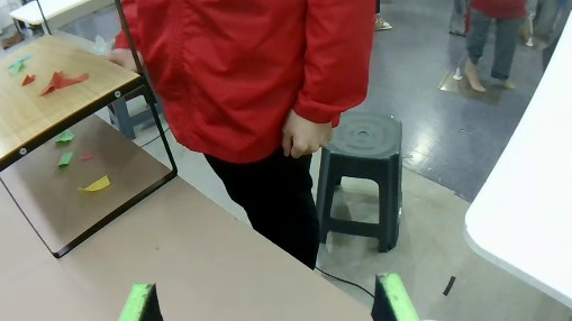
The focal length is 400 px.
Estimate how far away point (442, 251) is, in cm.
133.6
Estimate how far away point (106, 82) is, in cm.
47.0
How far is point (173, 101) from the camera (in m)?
0.691
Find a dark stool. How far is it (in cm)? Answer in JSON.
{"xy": [365, 146], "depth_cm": 127.1}
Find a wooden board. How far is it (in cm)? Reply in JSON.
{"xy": [16, 118], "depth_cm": 45.0}
